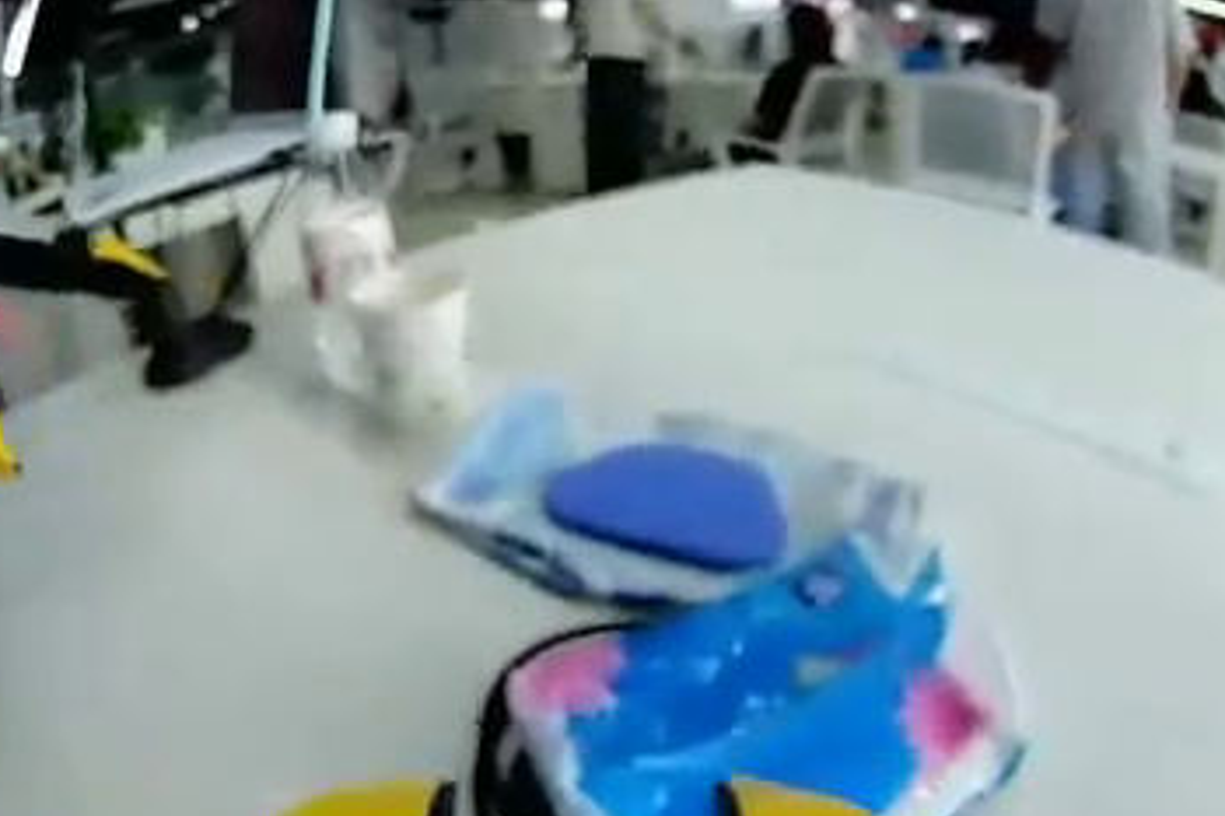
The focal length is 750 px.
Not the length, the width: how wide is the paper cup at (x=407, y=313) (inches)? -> I'd put it at 2.1 in.
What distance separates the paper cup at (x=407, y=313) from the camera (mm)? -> Approximately 362 mm.
